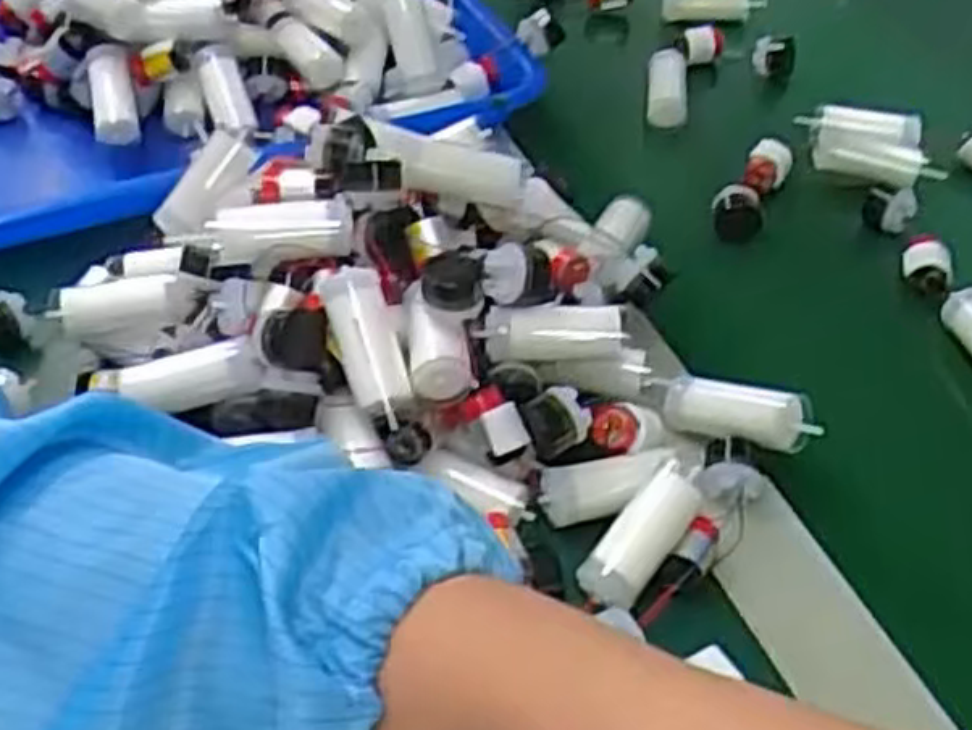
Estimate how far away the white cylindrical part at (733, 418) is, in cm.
42.2
